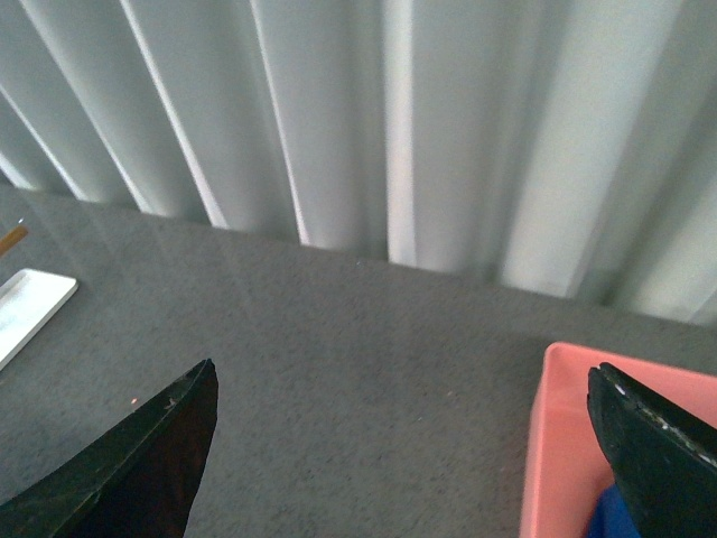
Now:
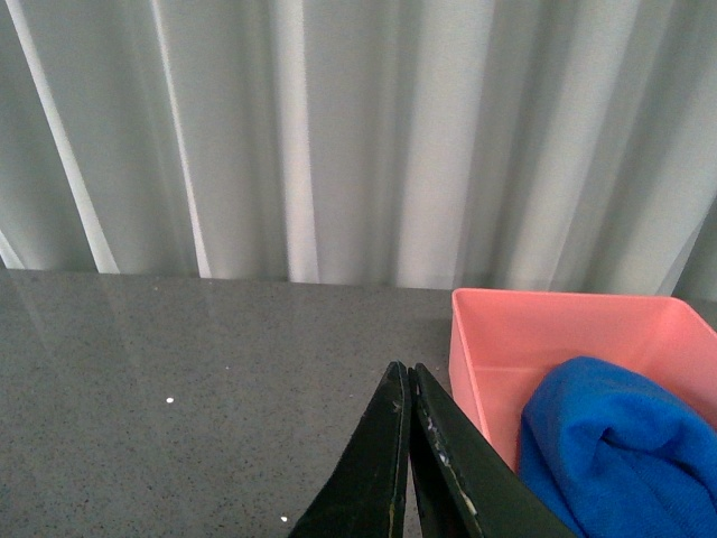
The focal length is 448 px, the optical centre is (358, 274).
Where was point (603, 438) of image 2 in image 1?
out of view
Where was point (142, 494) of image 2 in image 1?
[220, 482]
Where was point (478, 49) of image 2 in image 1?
[655, 29]
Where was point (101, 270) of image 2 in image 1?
[213, 224]
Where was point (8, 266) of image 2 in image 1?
[141, 209]
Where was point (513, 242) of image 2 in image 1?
[656, 257]
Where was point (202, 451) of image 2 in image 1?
[273, 449]
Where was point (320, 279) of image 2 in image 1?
[418, 263]
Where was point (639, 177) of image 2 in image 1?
out of view
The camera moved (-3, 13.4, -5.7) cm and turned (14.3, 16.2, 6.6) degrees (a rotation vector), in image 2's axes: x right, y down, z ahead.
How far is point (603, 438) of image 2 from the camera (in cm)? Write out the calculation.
Same point in image 1: out of view, so can't triangulate
Depth by eye ≈ 35.6 cm
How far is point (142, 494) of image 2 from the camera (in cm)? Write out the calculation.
Same point in image 1: (220, 482)
Lens distortion: small
Corrected for the turn = (220, 482) rotated by (-14.3, -16.2, -6.6) degrees = (61, 719)
Shift in y = 719 - 494 = 225 px
Pixels from centre = 719 - 274 = 445 px
Depth = (focal length * move down - pixels from centre * move ahead) / shift = (448 * 13.4 - 445 * (-5.7)) / 225 = (6003.2 - (-2536.5)) / 225 = 8539.7 / 225 = 38.0 cm
